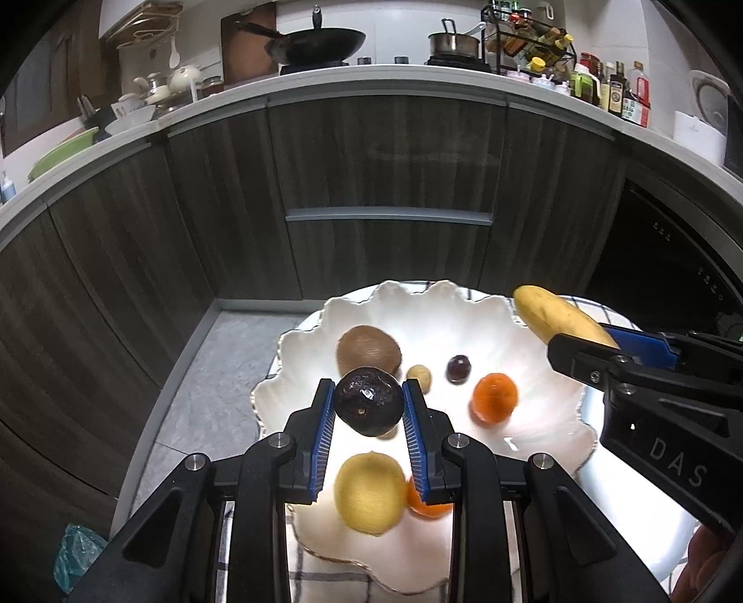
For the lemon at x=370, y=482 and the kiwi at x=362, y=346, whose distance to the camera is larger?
The more distant is the kiwi.

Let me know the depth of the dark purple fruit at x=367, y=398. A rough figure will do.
Roughly 11 cm from the viewpoint.

